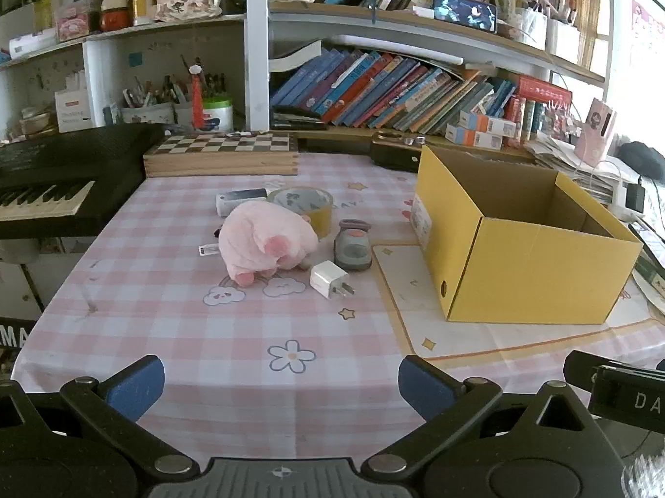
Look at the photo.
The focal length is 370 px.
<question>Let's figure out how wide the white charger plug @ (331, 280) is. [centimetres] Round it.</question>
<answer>About 4 cm.</answer>
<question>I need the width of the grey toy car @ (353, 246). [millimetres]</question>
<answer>Around 41 mm across.</answer>
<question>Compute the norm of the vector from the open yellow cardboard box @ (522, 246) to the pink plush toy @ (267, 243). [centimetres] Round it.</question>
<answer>Just about 24 cm.</answer>
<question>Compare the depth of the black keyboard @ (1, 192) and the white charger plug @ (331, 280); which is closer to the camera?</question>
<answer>The white charger plug is closest.</answer>
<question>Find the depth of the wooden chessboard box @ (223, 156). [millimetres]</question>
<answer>621 mm.</answer>
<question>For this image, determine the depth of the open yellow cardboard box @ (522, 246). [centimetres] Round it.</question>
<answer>28 cm.</answer>
